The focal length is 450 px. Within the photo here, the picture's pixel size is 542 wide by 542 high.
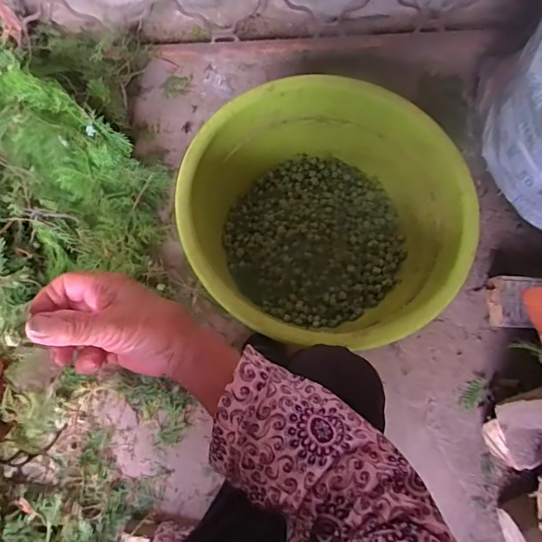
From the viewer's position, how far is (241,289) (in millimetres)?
818

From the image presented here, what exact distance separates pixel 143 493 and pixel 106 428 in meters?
0.122

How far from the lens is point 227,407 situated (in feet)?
1.101

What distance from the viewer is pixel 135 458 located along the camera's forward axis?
739mm

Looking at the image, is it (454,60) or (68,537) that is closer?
(68,537)

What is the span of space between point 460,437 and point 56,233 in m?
0.779

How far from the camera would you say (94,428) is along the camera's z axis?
75.3 cm

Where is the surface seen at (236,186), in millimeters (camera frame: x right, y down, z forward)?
(-64, -157, 846)

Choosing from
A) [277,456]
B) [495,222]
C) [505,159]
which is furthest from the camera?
[495,222]

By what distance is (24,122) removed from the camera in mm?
764

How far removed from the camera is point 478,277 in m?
0.844

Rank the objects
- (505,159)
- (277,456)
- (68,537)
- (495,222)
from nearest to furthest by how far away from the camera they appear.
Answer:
(277,456) < (68,537) < (505,159) < (495,222)

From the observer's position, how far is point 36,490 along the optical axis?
27.88 inches

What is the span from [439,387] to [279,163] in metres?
0.498

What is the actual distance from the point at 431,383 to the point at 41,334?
0.657 metres

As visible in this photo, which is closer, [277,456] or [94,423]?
[277,456]

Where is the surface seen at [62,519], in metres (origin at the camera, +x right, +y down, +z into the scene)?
(-0.316, 0.377, 0.689)

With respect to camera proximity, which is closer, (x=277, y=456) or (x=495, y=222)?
(x=277, y=456)

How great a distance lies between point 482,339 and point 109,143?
0.734 m

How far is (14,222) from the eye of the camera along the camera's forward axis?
0.787m

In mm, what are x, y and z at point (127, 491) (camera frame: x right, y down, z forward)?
(-228, 350, 721)

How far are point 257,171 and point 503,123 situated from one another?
1.396 ft

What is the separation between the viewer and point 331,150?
0.874 m
